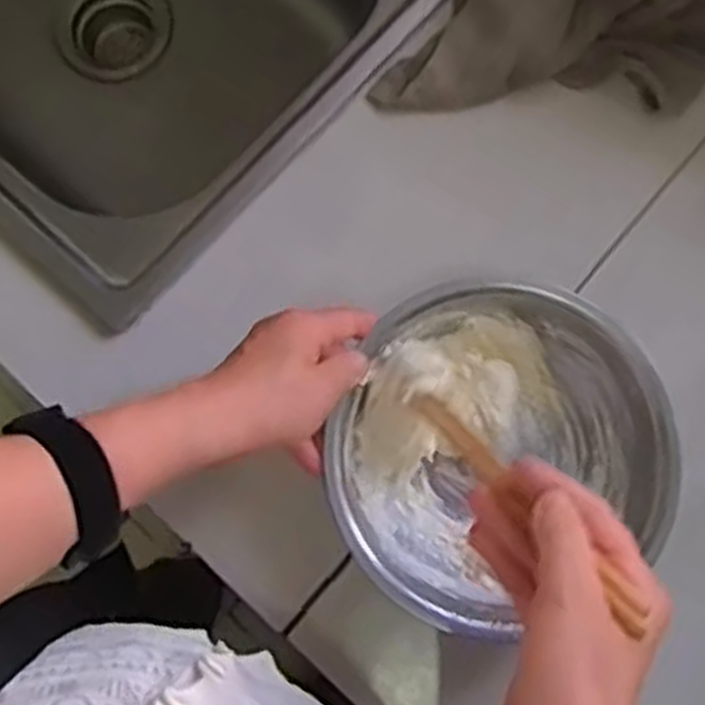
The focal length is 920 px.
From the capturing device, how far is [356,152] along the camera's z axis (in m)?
0.633

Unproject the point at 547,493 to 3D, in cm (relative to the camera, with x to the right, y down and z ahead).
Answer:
(9.2, 6.5, 44.4)

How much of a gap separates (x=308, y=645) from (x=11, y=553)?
0.248 meters

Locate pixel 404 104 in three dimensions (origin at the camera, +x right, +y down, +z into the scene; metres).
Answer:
(0.037, -0.177, 0.635)

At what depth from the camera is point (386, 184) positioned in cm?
63.0

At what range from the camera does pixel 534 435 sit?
0.614 meters

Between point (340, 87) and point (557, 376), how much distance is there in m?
0.251

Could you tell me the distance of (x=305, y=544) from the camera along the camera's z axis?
2.126 feet

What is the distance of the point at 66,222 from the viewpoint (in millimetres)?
643

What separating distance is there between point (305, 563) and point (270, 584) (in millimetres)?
28

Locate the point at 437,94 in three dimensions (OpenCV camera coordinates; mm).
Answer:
(60, -184, 632)

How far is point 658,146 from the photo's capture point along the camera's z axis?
2.101ft

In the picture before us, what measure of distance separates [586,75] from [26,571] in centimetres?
48.2

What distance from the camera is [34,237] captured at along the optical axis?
64.2 cm

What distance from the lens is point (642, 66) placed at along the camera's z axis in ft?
2.069

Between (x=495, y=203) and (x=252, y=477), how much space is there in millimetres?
252

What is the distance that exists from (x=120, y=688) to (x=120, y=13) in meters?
0.701

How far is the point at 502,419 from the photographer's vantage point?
0.592m
